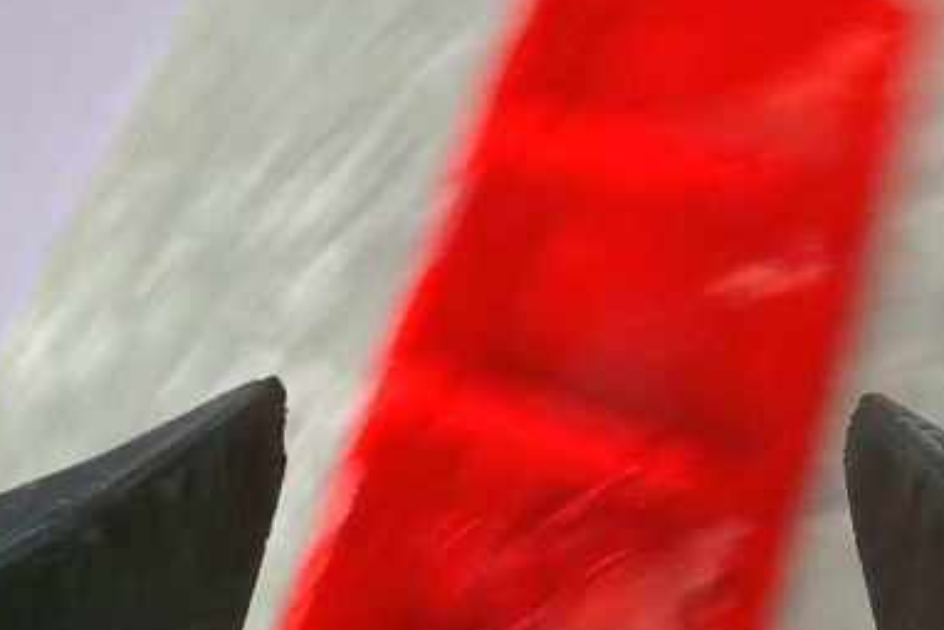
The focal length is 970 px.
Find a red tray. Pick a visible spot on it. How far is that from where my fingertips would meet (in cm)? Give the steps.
Where the fingertips would meet: at (563, 413), depth: about 14.9 cm
Red tray: at (542, 569), depth: about 43.6 cm
Forward = object depth - fingertip depth = 43.6 - 14.9 = 28.7 cm
Right of the fingertips: about -2.1 cm
Down from the fingertips: about 10.5 cm
Total distance = sqrt(forward^2 + right^2 + down^2) = sqrt(28.7^2 + (-2.1)^2 + 10.5^2) = 30.6 cm
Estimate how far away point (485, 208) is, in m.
0.427
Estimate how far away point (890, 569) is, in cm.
12.5
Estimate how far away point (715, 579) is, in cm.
38.1
